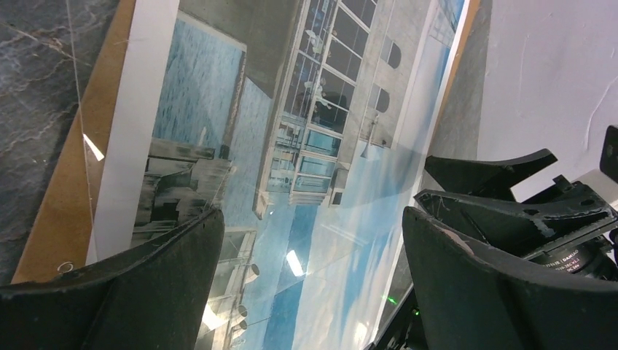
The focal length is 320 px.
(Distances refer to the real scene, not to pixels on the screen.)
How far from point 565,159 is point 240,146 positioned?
520mm

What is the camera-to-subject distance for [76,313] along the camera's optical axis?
0.06 m

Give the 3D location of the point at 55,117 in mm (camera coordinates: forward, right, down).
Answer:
(100, -83, -19)

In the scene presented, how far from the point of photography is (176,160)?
13.2 cm

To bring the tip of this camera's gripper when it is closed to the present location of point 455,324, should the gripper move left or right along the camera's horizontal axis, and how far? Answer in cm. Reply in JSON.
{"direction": "right", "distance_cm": 4.4}

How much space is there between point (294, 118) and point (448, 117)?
0.869ft

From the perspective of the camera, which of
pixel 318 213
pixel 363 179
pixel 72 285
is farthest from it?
pixel 363 179

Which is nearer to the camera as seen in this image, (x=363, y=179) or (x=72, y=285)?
(x=72, y=285)

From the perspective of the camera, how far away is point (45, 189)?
0.336ft

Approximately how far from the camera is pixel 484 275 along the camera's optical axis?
0.08m

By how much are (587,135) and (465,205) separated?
0.34m

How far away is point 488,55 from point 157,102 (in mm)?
487

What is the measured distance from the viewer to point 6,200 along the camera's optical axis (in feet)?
0.32

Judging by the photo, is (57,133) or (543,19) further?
(543,19)

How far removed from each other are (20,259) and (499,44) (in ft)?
1.77

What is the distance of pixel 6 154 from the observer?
0.09 m

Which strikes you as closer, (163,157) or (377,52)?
(163,157)

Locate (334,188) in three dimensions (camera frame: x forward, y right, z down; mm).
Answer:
(223, 14, 9)

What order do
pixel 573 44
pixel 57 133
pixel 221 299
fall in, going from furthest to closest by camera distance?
pixel 573 44 > pixel 221 299 > pixel 57 133

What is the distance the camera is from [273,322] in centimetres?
21.0

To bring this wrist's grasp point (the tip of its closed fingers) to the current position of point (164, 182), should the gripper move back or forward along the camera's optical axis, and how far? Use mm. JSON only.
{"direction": "back", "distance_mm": 20}

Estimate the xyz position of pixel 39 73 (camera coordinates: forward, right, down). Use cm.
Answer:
(9.5, -8.3, -3.1)

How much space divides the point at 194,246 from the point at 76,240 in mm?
42

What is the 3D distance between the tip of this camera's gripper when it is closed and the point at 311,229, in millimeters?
69

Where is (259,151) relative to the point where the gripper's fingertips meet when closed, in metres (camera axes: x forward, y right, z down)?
(0.014, -0.027, -0.031)

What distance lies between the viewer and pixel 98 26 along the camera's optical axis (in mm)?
102

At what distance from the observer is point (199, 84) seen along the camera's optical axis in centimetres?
13.1
